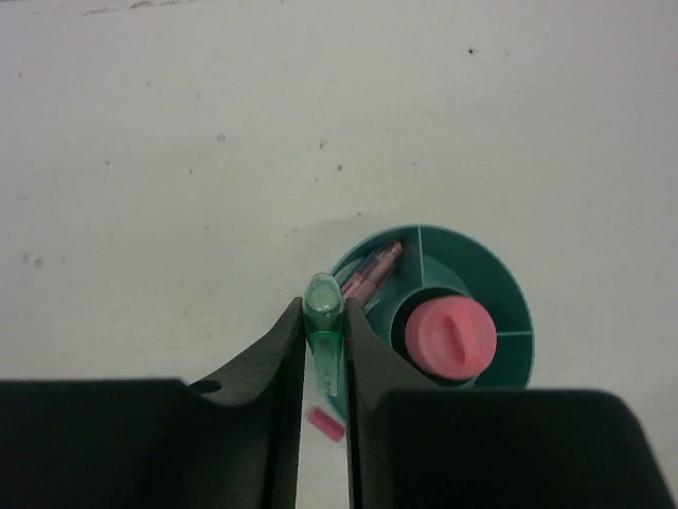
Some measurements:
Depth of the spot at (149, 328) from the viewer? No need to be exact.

The z-distance from the camera to the spot at (149, 328) is 13 inches.

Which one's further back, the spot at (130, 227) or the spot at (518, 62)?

Of the spot at (130, 227) and the spot at (518, 62), the one with the larger depth is the spot at (518, 62).

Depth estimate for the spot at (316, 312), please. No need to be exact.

The camera is separated from the spot at (316, 312) by 5 inches.

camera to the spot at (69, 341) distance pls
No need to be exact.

The scene depth at the spot at (69, 341) is 13 inches.

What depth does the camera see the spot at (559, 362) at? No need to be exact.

Measured from the camera, the spot at (559, 362) is 15 inches away.

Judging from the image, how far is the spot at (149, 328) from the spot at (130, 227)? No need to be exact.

distance from the spot at (149, 328) to the spot at (130, 227) is roughly 3 inches

